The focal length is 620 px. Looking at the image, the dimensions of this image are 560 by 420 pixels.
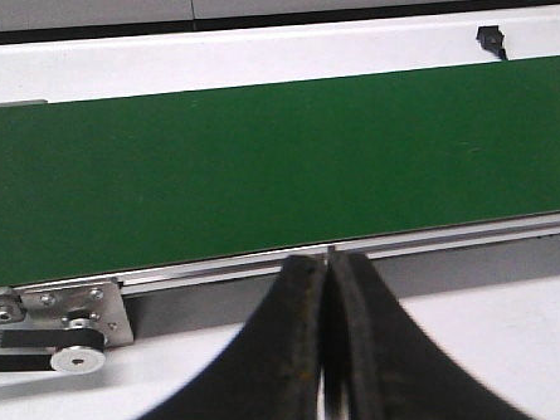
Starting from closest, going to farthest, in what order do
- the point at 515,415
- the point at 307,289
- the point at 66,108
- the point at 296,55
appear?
the point at 515,415, the point at 307,289, the point at 66,108, the point at 296,55

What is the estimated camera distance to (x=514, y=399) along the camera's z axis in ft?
1.20

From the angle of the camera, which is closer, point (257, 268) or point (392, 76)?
point (257, 268)

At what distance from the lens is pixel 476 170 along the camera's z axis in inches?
15.27

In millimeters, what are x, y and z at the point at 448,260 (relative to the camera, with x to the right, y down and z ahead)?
(118, 36, 430)

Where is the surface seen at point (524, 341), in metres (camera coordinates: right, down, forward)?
(0.153, 0.082, 0.389)

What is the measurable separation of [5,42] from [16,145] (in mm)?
245

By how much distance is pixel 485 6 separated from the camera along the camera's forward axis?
25.02 inches

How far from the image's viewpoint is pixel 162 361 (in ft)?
1.28

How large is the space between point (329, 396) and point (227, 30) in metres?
0.56

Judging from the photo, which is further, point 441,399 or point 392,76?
point 392,76

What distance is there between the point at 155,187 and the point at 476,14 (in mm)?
419

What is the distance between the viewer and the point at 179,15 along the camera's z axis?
23.86 inches

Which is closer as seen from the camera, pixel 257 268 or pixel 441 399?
pixel 441 399

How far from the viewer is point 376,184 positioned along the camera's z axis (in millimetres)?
383

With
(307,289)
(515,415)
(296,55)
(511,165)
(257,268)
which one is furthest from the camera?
(296,55)

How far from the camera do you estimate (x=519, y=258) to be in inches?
16.90

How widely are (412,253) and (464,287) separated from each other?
0.219 feet

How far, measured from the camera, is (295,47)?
0.59 metres

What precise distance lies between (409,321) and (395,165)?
310 mm

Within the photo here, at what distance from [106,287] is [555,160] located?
0.29m

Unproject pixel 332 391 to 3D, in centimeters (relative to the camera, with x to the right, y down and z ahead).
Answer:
(0.9, 2.9, 10.1)

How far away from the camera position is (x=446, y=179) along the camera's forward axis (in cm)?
38.3
